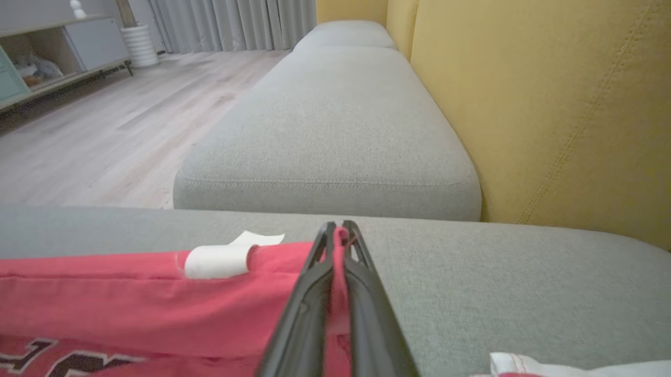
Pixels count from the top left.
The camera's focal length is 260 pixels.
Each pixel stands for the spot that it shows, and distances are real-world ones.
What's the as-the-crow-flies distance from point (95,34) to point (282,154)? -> About 2.59 metres.
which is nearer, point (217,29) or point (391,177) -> Point (391,177) is the nearer one.
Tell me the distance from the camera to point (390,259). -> Point (390,259) sits about 0.25 metres away.
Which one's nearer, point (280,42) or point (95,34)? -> Point (95,34) is nearer.
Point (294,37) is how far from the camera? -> I'd say 2.93 metres.
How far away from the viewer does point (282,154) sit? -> About 0.44 metres from the camera.
